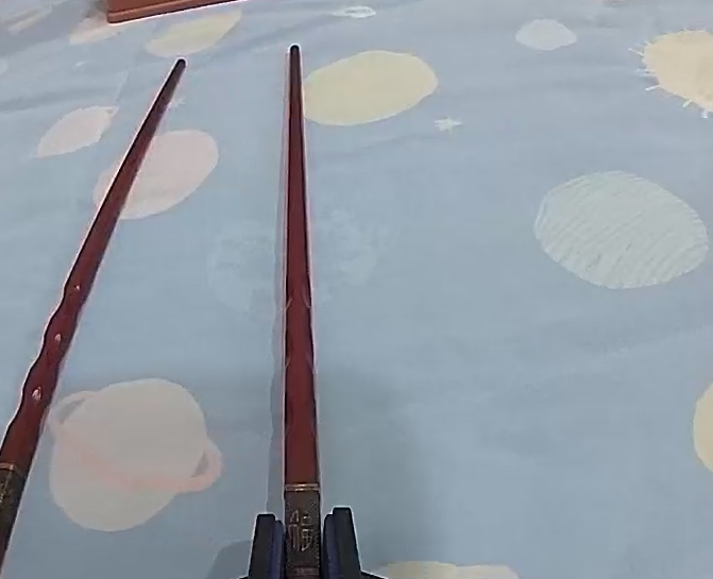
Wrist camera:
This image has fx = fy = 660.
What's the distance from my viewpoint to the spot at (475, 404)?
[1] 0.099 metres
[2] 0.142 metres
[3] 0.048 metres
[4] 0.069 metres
[2] 0.142 metres
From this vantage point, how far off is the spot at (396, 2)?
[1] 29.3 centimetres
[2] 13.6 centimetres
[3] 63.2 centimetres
[1] 29.3 centimetres
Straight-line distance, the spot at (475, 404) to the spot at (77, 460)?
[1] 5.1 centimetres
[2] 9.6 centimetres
[2] 9.6 centimetres
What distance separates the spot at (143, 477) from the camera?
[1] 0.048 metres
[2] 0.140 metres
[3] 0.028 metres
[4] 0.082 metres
[2] 0.140 metres
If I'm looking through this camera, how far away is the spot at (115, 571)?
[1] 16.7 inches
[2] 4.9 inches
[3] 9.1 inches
[2] 4.9 inches
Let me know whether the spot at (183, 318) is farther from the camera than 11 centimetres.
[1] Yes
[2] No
[1] Yes
